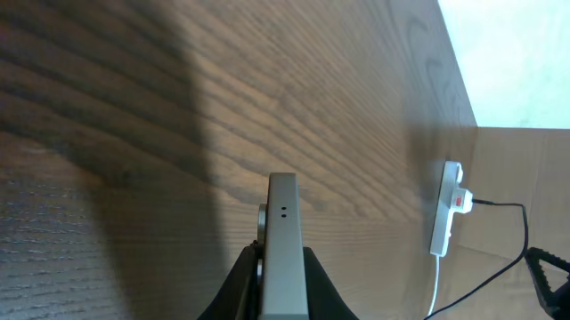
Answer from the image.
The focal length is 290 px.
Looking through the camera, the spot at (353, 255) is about 319 mm away.
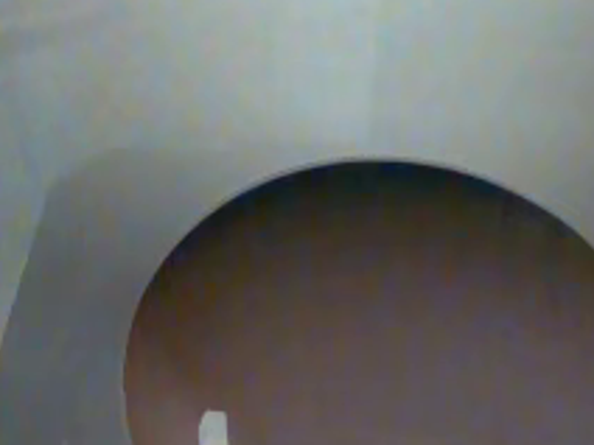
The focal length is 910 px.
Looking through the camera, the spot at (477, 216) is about 73 mm away.
